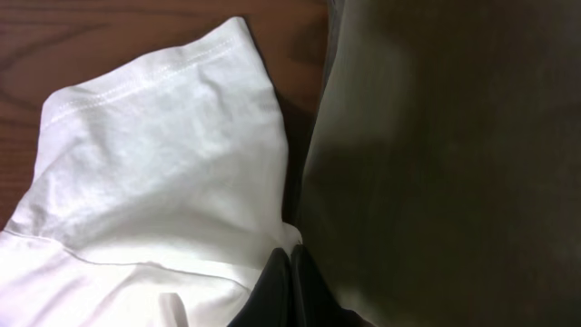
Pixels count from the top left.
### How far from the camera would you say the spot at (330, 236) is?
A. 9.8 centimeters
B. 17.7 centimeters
B. 17.7 centimeters

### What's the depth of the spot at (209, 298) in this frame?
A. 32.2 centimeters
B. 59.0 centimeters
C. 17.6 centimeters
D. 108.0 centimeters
C. 17.6 centimeters

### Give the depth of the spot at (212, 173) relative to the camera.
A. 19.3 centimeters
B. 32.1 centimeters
A. 19.3 centimeters

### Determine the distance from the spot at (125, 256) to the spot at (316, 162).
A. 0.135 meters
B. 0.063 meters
A. 0.135 meters

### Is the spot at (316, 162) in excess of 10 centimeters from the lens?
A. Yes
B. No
A. Yes

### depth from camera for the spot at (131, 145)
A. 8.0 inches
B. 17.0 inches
A. 8.0 inches

